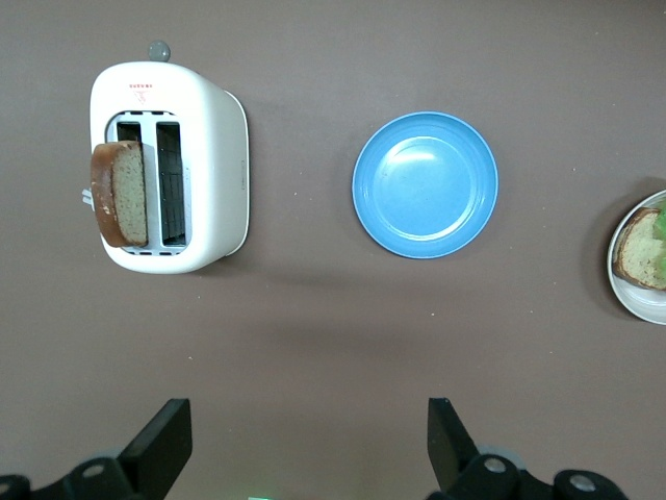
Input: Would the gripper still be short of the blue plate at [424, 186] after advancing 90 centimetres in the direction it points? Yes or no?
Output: no
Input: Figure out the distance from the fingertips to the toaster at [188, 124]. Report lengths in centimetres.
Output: around 34.4 centimetres
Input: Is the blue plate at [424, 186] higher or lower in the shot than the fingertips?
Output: higher
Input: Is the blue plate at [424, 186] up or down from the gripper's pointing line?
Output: up
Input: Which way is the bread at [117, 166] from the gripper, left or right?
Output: left
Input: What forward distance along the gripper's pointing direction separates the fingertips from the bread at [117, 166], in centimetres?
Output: around 22.0 centimetres
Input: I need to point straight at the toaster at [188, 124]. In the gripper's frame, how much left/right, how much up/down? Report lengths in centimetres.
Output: left 14.1 centimetres; up 17.3 centimetres
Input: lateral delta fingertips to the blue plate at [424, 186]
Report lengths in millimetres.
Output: right 132 millimetres
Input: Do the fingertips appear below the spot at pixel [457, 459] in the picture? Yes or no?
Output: no
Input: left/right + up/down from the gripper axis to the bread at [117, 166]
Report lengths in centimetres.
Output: left 19.4 centimetres; up 12.6 centimetres
